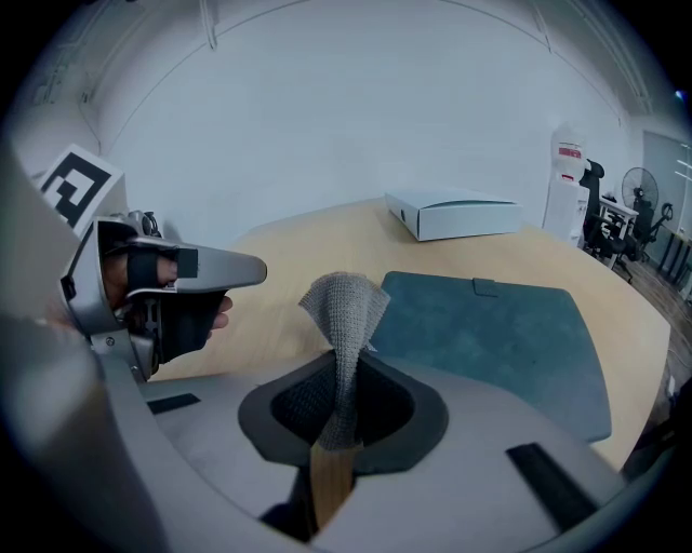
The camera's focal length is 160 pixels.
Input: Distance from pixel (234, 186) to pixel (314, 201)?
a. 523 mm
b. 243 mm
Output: a
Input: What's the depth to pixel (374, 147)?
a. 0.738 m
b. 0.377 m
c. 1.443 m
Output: a
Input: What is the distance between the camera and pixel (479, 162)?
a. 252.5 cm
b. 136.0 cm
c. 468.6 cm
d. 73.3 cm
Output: d
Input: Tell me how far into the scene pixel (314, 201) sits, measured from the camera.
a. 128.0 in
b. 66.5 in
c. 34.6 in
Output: c
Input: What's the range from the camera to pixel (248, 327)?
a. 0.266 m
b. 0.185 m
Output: b
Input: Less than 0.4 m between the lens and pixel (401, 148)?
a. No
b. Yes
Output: a
